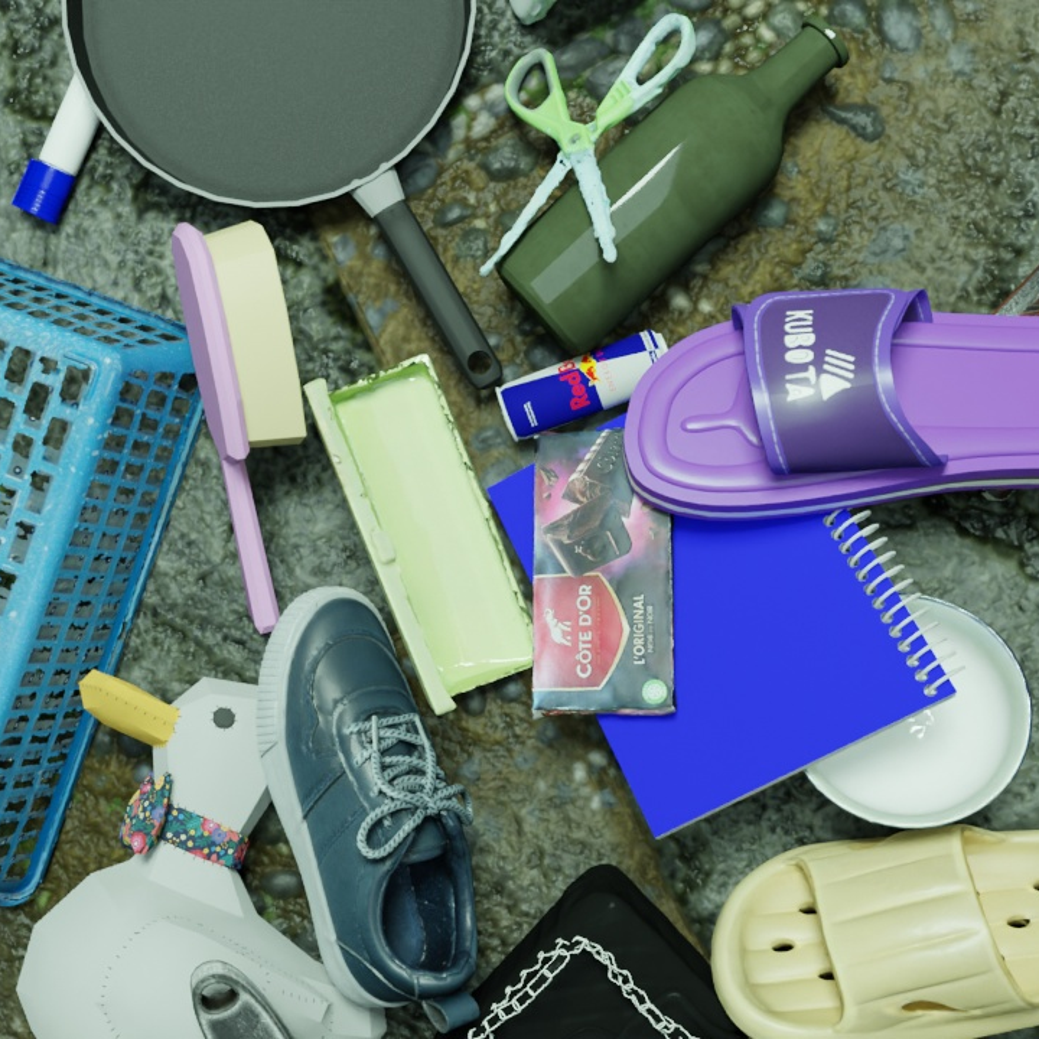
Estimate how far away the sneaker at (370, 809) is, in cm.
69.6
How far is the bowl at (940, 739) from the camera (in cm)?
68.3
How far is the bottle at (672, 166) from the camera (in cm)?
69.8
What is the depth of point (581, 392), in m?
0.709
